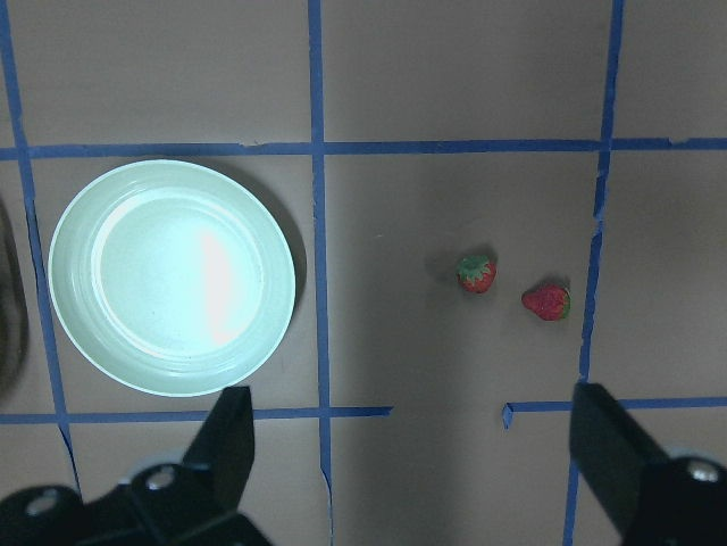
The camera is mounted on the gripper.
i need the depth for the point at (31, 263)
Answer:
~445 millimeters
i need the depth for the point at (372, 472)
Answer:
~503 millimeters
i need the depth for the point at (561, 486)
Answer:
~513 millimeters
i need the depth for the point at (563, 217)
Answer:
~452 millimeters
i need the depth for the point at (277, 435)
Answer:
~490 millimeters
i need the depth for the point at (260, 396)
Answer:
~481 millimeters
